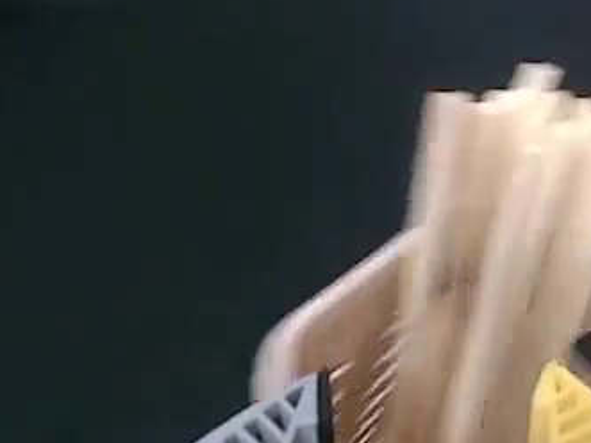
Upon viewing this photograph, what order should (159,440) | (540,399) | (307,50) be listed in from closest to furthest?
(540,399), (159,440), (307,50)

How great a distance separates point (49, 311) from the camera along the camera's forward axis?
0.321 metres

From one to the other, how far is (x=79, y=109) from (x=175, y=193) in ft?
0.209

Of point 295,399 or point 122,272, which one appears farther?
point 122,272

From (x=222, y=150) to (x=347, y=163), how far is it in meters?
0.057

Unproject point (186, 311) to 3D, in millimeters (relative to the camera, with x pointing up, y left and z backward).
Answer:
(-36, 43, -326)

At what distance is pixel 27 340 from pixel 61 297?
0.021m

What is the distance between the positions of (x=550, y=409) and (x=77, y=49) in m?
0.339

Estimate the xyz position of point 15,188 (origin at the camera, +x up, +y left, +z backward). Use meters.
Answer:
(0.013, 0.116, -0.353)

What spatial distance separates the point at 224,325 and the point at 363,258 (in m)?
0.067

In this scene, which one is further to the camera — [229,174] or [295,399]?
[229,174]

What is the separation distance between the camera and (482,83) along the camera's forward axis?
0.417 meters

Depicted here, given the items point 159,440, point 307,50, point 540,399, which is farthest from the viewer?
point 307,50

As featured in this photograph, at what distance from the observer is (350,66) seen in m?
0.414

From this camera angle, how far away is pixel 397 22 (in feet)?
1.433

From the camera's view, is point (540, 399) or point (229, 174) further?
point (229, 174)

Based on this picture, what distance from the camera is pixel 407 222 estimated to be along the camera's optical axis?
0.362 metres

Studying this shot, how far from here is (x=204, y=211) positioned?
0.354m

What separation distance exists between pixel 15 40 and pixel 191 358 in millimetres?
186

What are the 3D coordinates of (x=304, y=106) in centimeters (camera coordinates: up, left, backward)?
(5.6, -0.4, -39.5)

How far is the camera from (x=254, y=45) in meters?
0.416

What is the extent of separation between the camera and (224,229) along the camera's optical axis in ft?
1.149

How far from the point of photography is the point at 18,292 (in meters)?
0.325
